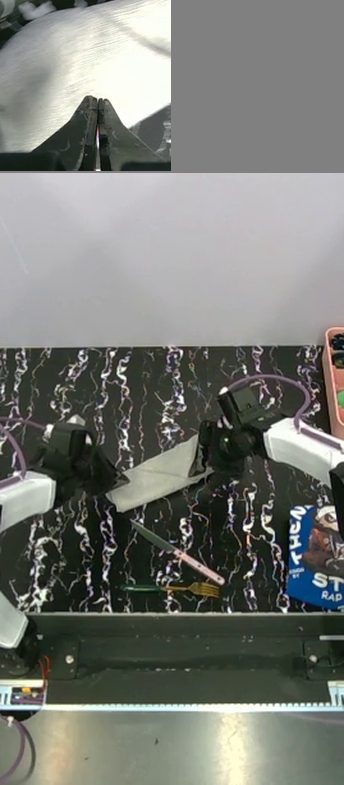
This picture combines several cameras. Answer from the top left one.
1. Estimate how far from the lens the napkin at x=143, y=47 is.
[1] 18.7 centimeters
[2] 38.3 centimeters
[1]
2. Compared with the spot at pixel x=5, y=29, is the spot at pixel x=144, y=95 farther from the camera?
[1] No
[2] Yes
[2]
3. Depth-wise, the spot at pixel x=9, y=39 or the spot at pixel x=74, y=157: which comes first?
[1] the spot at pixel x=74, y=157
[2] the spot at pixel x=9, y=39
[1]
